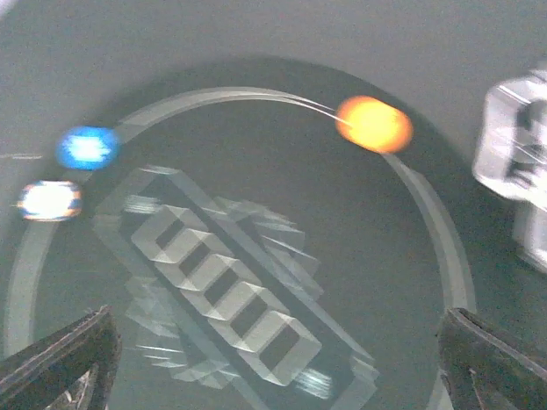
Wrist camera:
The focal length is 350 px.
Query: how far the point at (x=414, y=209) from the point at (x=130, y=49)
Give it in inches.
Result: Around 14 inches
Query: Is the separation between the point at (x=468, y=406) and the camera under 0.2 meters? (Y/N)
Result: Y
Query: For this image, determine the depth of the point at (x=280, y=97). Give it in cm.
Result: Around 34 centimeters
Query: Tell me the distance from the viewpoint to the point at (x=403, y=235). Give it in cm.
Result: Around 29 centimeters
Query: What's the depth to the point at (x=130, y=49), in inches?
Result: Around 15 inches
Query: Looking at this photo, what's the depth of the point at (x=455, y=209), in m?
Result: Around 0.29 meters
